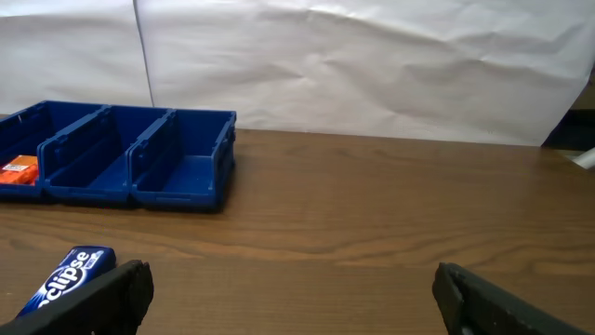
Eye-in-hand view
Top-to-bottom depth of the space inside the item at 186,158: 0.08 m
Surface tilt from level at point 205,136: 89 degrees
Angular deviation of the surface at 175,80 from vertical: 0 degrees
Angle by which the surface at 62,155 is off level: 87 degrees
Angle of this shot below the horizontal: 30 degrees
